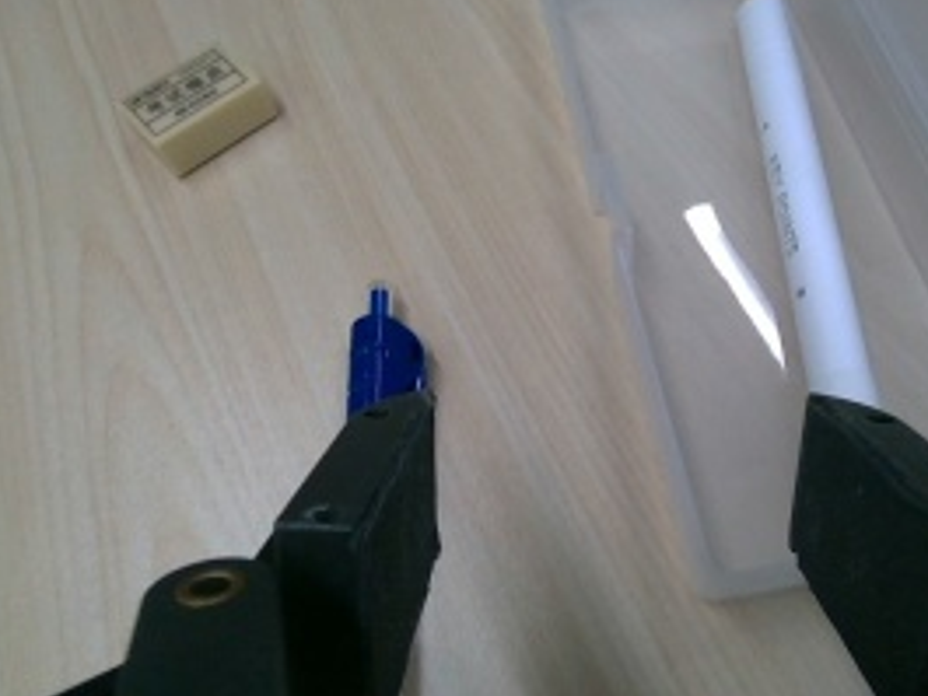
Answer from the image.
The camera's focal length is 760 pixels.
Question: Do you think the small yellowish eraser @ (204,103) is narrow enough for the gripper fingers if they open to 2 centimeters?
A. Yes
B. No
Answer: B

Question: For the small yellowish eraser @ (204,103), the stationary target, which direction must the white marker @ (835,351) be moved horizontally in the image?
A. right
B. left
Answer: B

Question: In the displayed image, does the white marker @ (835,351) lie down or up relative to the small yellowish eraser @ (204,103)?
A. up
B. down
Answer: B

